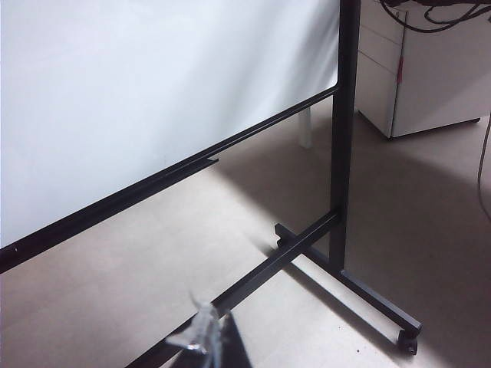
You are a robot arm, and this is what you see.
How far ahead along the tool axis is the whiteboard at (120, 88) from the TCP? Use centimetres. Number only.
36.1
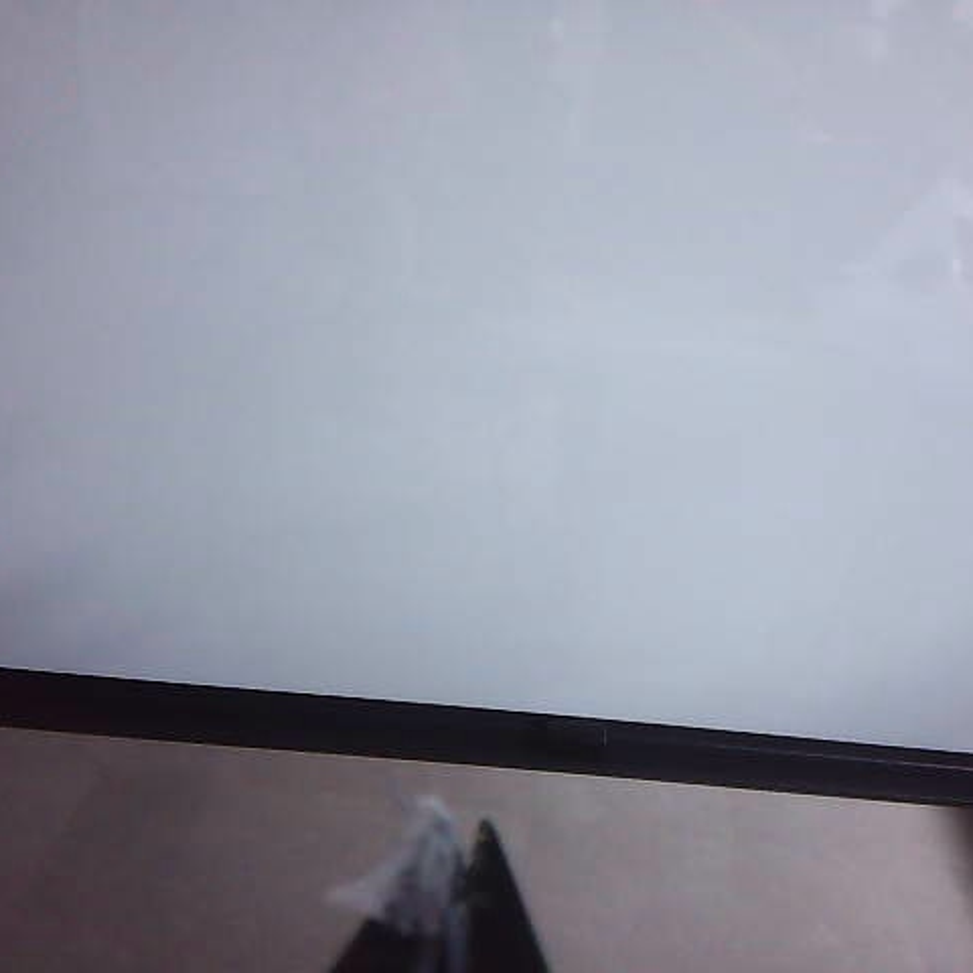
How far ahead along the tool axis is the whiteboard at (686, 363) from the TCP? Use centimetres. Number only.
31.3
